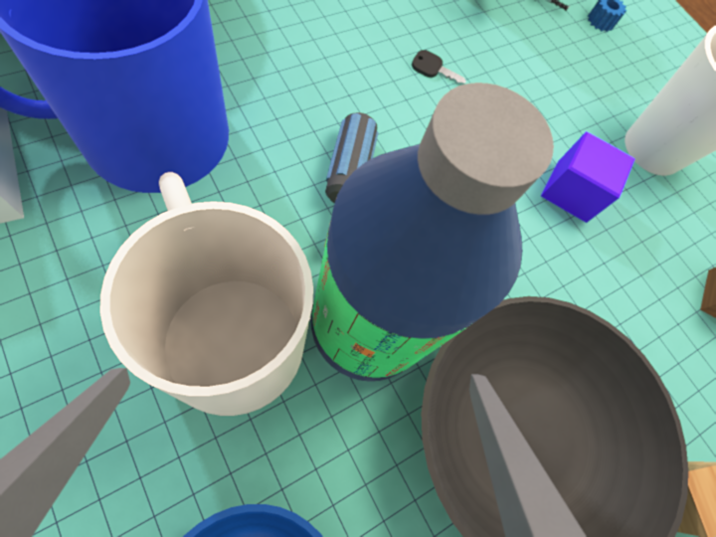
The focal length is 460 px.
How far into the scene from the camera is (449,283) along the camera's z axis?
0.435 ft

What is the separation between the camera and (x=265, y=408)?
0.779 feet

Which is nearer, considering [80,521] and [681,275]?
[80,521]

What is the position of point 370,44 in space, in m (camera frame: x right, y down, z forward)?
(0.009, -0.170, 0.346)

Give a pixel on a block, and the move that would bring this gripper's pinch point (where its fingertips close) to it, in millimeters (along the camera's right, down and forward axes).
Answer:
(700, 500), offset (184, 87, 112)

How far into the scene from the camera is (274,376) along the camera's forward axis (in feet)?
0.576

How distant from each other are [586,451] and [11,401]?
297 mm

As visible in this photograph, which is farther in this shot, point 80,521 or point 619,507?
point 619,507

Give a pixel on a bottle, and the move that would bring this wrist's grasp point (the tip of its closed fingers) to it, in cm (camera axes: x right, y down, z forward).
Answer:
(429, 234), offset (3.4, -3.7, 1.2)

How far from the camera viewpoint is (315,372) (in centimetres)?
24.8

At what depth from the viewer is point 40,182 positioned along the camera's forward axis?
0.265 metres

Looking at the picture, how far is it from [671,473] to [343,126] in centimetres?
26.1

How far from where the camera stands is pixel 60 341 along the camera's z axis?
0.769 feet

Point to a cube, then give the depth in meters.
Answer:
[588, 177], 0.283 meters

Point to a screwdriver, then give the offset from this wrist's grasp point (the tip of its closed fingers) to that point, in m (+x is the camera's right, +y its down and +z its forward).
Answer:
(350, 150), offset (0.010, -0.099, 0.164)

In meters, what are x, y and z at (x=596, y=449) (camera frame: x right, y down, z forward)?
(0.130, 0.099, 0.249)

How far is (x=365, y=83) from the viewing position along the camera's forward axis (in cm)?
33.1

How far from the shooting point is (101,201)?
0.266 metres

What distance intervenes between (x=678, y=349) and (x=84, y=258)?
0.360 m

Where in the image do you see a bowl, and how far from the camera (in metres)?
(564,417), 0.256 metres

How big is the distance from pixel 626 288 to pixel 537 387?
0.099 m

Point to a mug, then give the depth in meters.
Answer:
(209, 303), 0.249 meters

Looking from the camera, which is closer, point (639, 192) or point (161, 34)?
point (161, 34)
